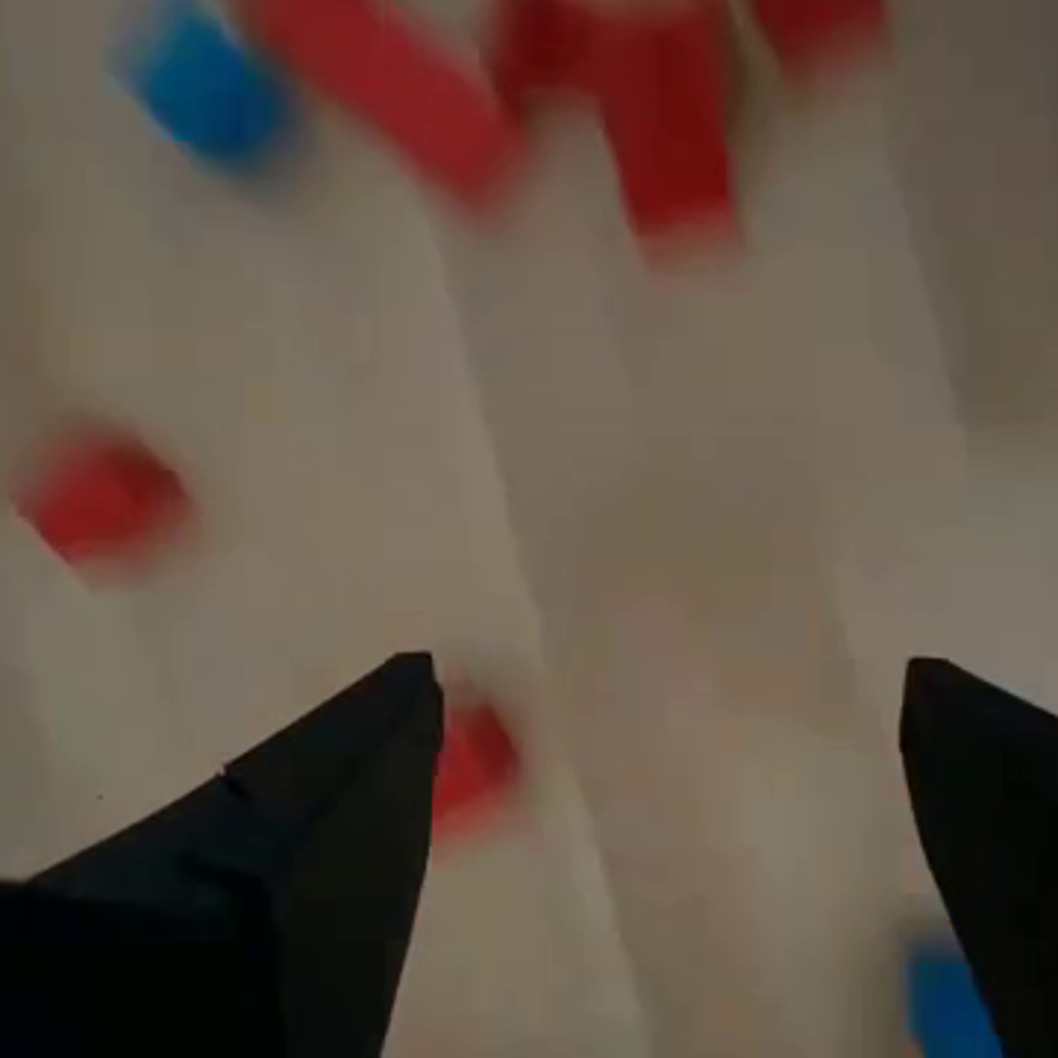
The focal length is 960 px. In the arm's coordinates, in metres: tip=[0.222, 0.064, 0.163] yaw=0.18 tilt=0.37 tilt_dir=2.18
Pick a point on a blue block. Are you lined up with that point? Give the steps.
Blue block: at (210, 89)
Spot straight below the gripper: (707, 581)
Error right in the picture ≈ -0.136 m
Error up in the picture ≈ 0.137 m
Picture right, in the arm's axes = (cos(yaw), sin(yaw)) = (cos(0.18), sin(0.18)) = (0.984, 0.179)
Picture up, in the arm's axes = (-sin(yaw), cos(yaw)) = (-0.179, 0.984)
Move = error right * picture right + error up * picture up = -0.136 * (0.984, 0.179) + 0.137 * (-0.179, 0.984) = (-0.158, 0.110) m
Goal = tip + move = (0.222, 0.064) + (-0.158, 0.110) = (0.064, 0.174) m
Distance to move = sqrt((-0.158)^2 + 0.110^2) = 0.193 m
Lined up (within 0.02 m)? 0.193 >= 0.02, so no
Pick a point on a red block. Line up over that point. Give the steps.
Red block: at (107, 501)
Spot straight below the gripper: (707, 581)
Error right in the picture ≈ -0.169 m
Error up in the picture ≈ 0.024 m
Picture right, in the arm's axes = (cos(yaw), sin(yaw)) = (cos(0.18), sin(0.18)) = (0.984, 0.179)
Picture up, in the arm's axes = (-sin(yaw), cos(yaw)) = (-0.179, 0.984)
Move = error right * picture right + error up * picture up = -0.169 * (0.984, 0.179) + 0.024 * (-0.179, 0.984) = (-0.171, -0.007) m
Goal = tip + move = (0.222, 0.064) + (-0.171, -0.007) = (0.051, 0.057) m
Distance to move = sqrt((-0.171)^2 + (-0.007)^2) = 0.171 m
Lined up to begin with (within 0.02 m)? 0.171 >= 0.02, so no
